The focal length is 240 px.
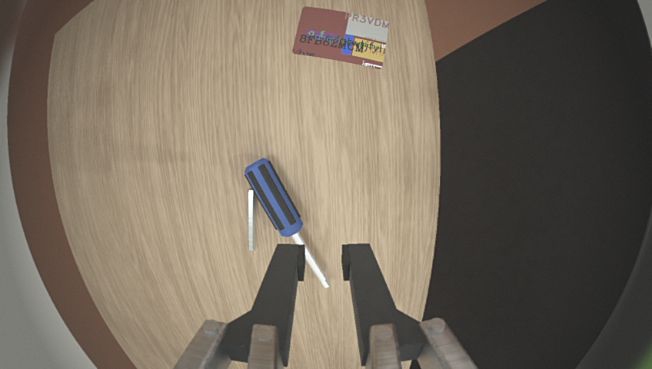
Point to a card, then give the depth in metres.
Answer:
(341, 37), 0.195 metres

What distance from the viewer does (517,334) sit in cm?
39.2

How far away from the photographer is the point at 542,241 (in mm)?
369

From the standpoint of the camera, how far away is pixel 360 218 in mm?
234

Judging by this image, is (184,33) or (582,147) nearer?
(184,33)

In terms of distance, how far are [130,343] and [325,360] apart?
0.425m

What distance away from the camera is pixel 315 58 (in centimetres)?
20.1

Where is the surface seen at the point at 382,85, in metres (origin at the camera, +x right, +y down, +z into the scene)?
(0.053, -0.093, 0.206)

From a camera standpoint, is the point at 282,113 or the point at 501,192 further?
the point at 501,192

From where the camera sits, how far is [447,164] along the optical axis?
85.9 cm

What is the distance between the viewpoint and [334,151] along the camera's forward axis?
0.220 metres

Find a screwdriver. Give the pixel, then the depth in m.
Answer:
(280, 207), 0.206 m

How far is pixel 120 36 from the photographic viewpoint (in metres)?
0.185

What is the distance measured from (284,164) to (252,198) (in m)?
0.046

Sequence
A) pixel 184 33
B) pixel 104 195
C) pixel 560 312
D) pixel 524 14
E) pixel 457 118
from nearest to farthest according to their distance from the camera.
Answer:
pixel 184 33
pixel 104 195
pixel 560 312
pixel 524 14
pixel 457 118

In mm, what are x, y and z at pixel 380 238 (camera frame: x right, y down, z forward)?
(57, 56, 239)

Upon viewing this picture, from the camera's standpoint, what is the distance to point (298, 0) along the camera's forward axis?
18.6cm

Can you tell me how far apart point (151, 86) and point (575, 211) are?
2.299 ft

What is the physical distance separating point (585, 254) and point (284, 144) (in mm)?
551
